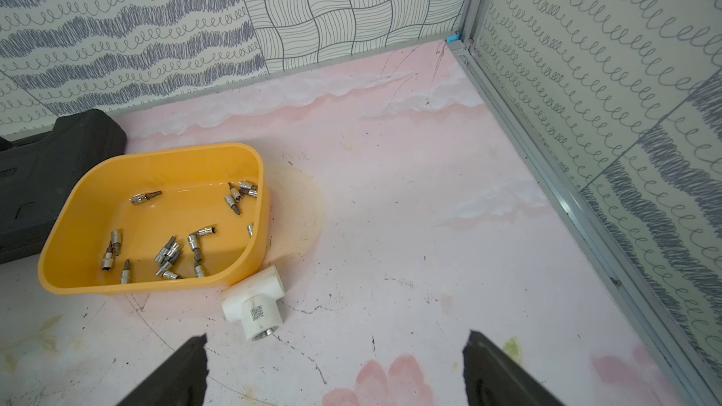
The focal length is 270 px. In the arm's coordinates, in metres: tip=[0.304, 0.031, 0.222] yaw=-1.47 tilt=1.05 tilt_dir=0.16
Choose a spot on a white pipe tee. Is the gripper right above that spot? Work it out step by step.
White pipe tee: pixel (254, 302)
Where the gripper would land: (356, 373)
Error right in the picture ~ -0.099 m
Error up in the picture ~ 0.055 m
Picture right, in the arm's axes = (cos(yaw), sin(yaw)) = (cos(-1.47), sin(-1.47)) = (0.101, -0.995)
Picture up, in the arm's axes = (-sin(yaw), cos(yaw)) = (0.995, 0.101)
Move = error right * picture right + error up * picture up = -0.099 * (0.101, -0.995) + 0.055 * (0.995, 0.101) = (0.045, 0.104) m
New position = tip + move = (0.304, 0.031) + (0.045, 0.104) = (0.349, 0.135) m
Distance to move = sqrt(0.045**2 + 0.104**2) = 0.113 m
Lined up (within 0.02 m)? 0.113 >= 0.02, so no
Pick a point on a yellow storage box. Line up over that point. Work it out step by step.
Yellow storage box: pixel (86, 225)
Where the gripper would land: (356, 373)
Error right in the picture ~ -0.331 m
Error up in the picture ~ 0.144 m
Picture right, in the arm's axes = (cos(yaw), sin(yaw)) = (cos(-1.47), sin(-1.47)) = (0.101, -0.995)
Picture up, in the arm's axes = (-sin(yaw), cos(yaw)) = (0.995, 0.101)
Move = error right * picture right + error up * picture up = -0.331 * (0.101, -0.995) + 0.144 * (0.995, 0.101) = (0.110, 0.344) m
New position = tip + move = (0.304, 0.031) + (0.110, 0.344) = (0.414, 0.375) m
Distance to move = sqrt(0.110**2 + 0.344**2) = 0.361 m
Lined up to begin with (within 0.02 m)? 0.361 >= 0.02, so no
